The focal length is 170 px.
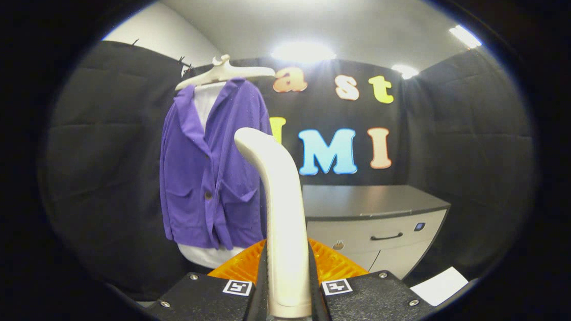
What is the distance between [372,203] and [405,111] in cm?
99.8

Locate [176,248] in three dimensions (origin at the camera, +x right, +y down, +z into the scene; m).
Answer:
(-0.734, 0.657, 0.786)

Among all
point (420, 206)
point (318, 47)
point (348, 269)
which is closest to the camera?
point (348, 269)

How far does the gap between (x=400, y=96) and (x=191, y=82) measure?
1.343 meters

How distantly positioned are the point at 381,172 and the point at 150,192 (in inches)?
57.77

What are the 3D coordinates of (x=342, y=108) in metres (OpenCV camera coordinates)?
(0.372, -0.396, 1.000)

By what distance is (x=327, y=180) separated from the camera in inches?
38.76

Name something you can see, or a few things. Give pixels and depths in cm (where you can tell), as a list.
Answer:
- white shirt (208, 256): 41.3 cm
- white hanger (227, 72)
- cream garment steamer (282, 218): 11.2 cm
- low cabinet (374, 207): 42.0 cm
- purple jacket (211, 177): 41.3 cm

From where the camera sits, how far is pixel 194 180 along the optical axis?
432mm

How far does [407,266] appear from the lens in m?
0.382

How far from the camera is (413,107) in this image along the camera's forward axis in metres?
0.902

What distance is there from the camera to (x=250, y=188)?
424mm

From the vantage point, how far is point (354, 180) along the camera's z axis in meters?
0.976

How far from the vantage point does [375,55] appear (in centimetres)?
218.6

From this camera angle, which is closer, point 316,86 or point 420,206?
point 420,206

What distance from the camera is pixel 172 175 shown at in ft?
1.444

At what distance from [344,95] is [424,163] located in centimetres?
74.8

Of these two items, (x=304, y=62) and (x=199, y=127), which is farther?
(x=304, y=62)
